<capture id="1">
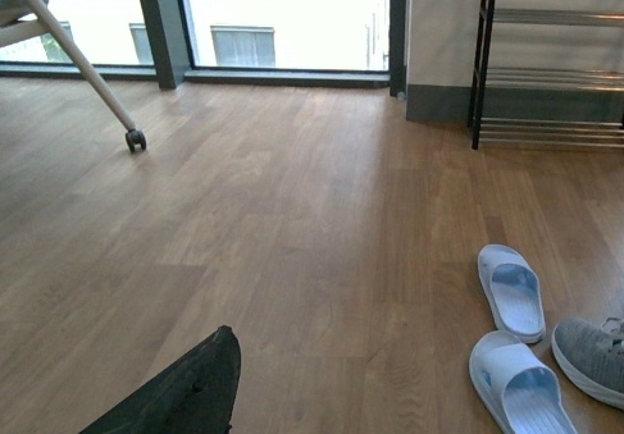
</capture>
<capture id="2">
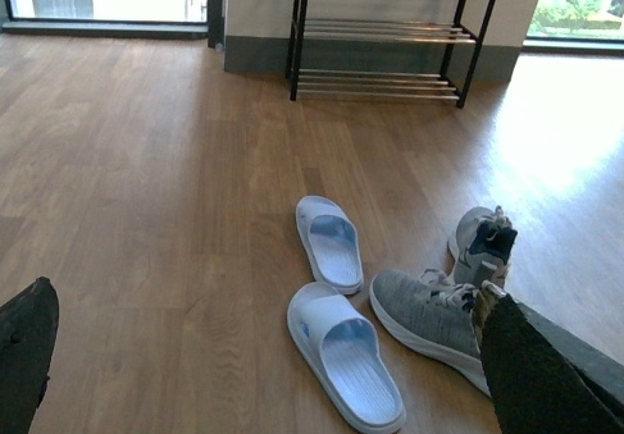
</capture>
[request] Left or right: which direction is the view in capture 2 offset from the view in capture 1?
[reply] Right.
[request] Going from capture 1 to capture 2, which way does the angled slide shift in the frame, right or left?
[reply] Left.
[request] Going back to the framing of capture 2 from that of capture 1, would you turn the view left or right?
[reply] Right.
